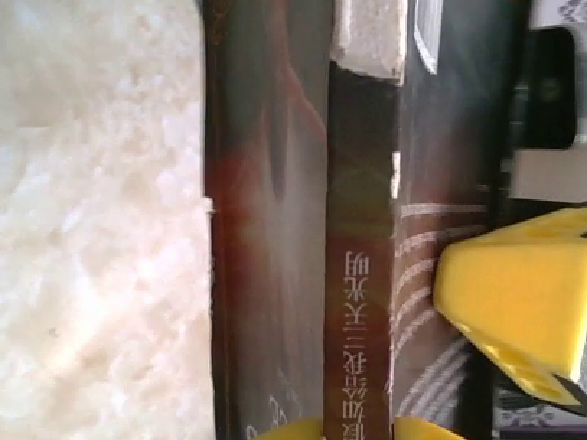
Can you tell how far the spot at pixel x=98, y=250 is from the camera in m? Tell me briefly.
Answer:
Relative to the camera, the spot at pixel x=98, y=250 sits at a depth of 0.398 metres.
Tell me the distance from the viewpoint to the spot at pixel x=329, y=434. (Unit: m) Tell me briefly.
Answer:
Relative to the camera, the spot at pixel x=329, y=434 sits at a depth of 0.071 metres.
Give me the depth of the spot at pixel x=29, y=36. (Unit: m) Tell me briefly.
Answer:
The estimated depth of the spot at pixel x=29, y=36 from the camera is 0.372 metres.
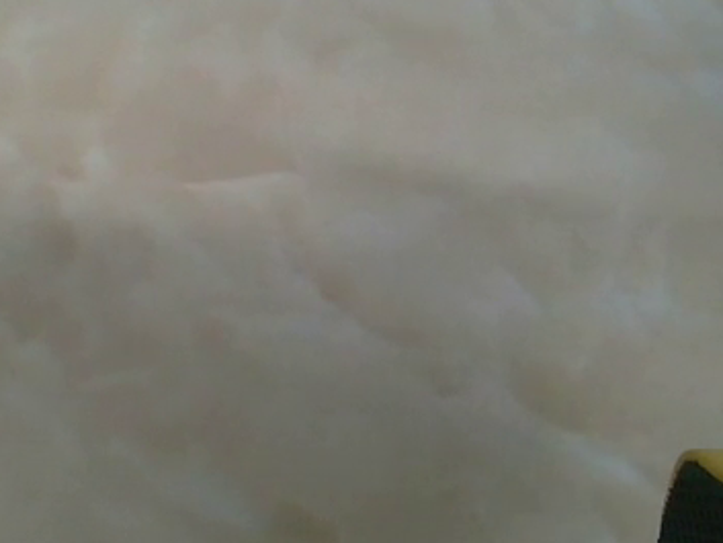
Can you tell how far the spot at pixel x=410, y=357 is from the camera in m? Tell me briefly.
Answer:
Relative to the camera, the spot at pixel x=410, y=357 sits at a depth of 0.153 metres.
Tell me the distance from the viewpoint to the spot at pixel x=474, y=527. (Unit: m) Tell me briefly.
Answer:
Relative to the camera, the spot at pixel x=474, y=527 sits at a depth of 0.145 metres.
Give me the depth of the spot at pixel x=222, y=50. (Unit: m) Tell me briefly.
Answer:
The estimated depth of the spot at pixel x=222, y=50 from the camera is 0.170 metres.
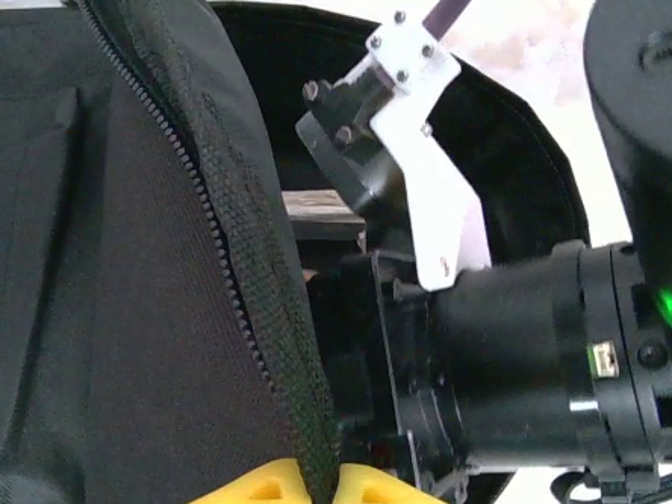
Can you tell how far the spot at pixel x=456, y=326 is from the camera in m? Tell me briefly.
Answer:
Relative to the camera, the spot at pixel x=456, y=326 sits at a depth of 0.154 metres.
Tell me the distance from the viewpoint to the spot at pixel x=480, y=406. (Unit: m) Tell me briefly.
Answer:
Relative to the camera, the spot at pixel x=480, y=406 sits at a depth of 0.149 metres.
Give me the depth of the spot at pixel x=476, y=155. (Unit: m) Tell me briefly.
Answer:
The estimated depth of the spot at pixel x=476, y=155 from the camera is 0.277 metres.
